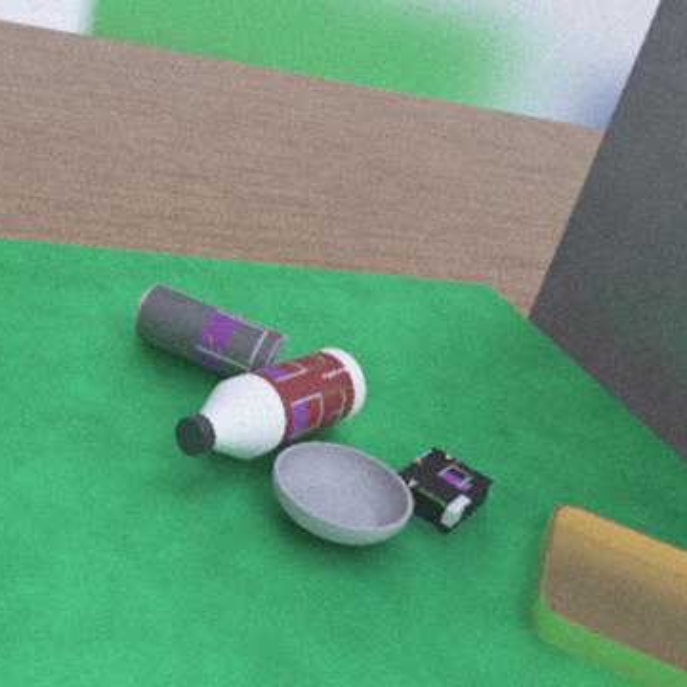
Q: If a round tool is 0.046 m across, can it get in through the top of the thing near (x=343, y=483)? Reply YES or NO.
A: YES.
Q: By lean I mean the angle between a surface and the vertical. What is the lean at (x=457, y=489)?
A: 90°.
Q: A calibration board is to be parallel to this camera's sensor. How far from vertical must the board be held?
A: 25°.
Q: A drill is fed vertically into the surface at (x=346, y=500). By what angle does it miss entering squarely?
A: 2°.
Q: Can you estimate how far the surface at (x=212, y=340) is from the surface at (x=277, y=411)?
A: 0.132 m.
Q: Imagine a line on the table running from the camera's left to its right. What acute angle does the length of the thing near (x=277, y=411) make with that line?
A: 52°.
